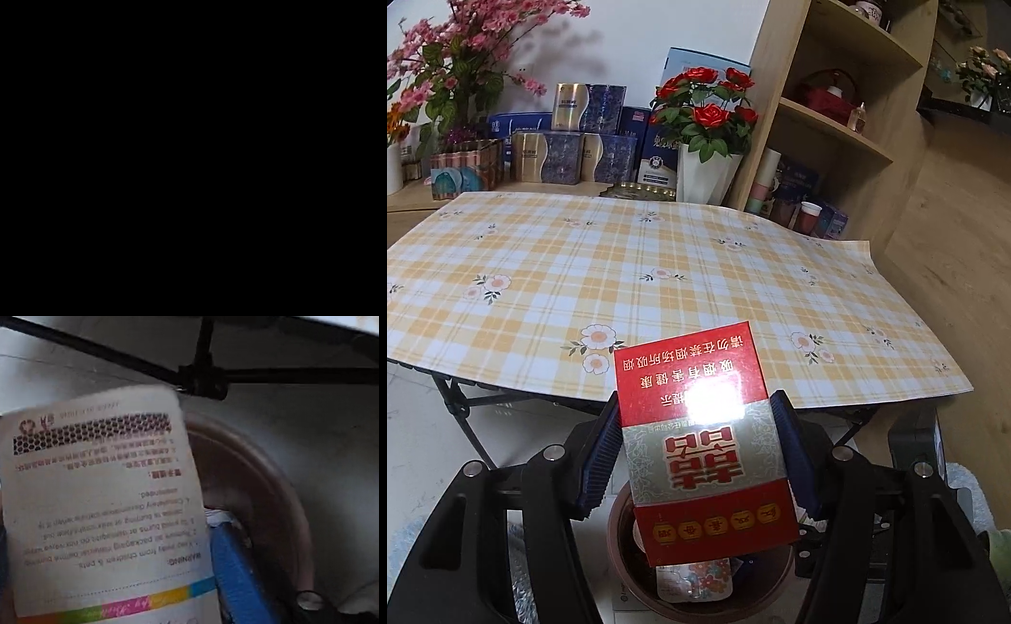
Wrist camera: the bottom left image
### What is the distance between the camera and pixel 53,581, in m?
0.102 m.

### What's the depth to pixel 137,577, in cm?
10.8 cm.

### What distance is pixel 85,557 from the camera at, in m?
0.106 m.

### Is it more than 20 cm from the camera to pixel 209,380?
Yes.

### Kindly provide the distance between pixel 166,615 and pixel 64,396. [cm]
69.2 cm.

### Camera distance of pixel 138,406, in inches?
4.7 in.

